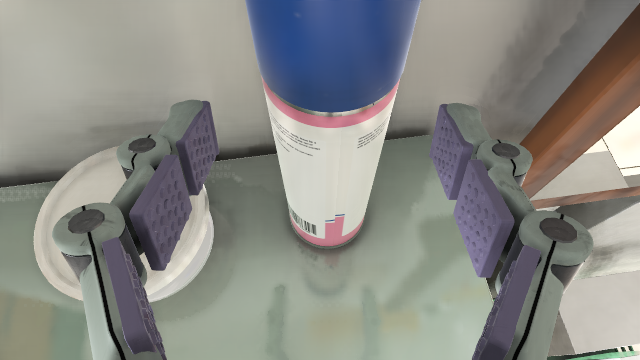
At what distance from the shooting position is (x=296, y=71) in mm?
121

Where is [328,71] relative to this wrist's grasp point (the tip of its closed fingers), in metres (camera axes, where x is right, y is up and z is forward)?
(0.001, 0.020, -0.022)

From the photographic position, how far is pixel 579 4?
23.5 cm

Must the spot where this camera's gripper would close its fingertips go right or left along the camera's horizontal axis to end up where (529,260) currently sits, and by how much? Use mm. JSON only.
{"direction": "right", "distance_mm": 44}

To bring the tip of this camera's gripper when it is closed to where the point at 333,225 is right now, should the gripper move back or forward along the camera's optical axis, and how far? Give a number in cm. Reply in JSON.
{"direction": "forward", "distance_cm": 10.2}

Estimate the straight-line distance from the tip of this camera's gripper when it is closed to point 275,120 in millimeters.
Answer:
32

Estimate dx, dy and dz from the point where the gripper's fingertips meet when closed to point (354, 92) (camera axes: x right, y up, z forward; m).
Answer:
(0.010, 0.015, -0.012)

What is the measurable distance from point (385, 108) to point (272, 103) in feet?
0.143

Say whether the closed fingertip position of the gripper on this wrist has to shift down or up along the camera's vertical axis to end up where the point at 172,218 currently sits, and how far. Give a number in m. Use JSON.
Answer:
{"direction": "down", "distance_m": 0.024}

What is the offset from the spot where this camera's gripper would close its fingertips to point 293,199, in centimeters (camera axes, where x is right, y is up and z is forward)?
(-1.7, -2.4, 8.8)

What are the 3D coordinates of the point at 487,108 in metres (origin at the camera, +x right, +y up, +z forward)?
(0.138, 0.059, 0.322)

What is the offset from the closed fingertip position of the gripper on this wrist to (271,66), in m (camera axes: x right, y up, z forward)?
(-0.017, 0.024, -0.012)

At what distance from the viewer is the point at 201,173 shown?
13.5 cm

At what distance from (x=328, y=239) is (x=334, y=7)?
18.9cm

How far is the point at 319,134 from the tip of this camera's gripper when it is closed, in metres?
0.012

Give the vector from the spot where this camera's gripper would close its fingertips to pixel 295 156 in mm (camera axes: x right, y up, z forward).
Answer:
(-12, -3, 35)

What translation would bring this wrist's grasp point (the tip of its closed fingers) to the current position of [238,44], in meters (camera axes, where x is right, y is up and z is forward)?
(-0.048, 0.065, 0.086)

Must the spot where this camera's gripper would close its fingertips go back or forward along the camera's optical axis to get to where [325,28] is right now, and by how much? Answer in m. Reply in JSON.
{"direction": "back", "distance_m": 0.036}

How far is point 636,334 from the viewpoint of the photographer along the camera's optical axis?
1.484 ft
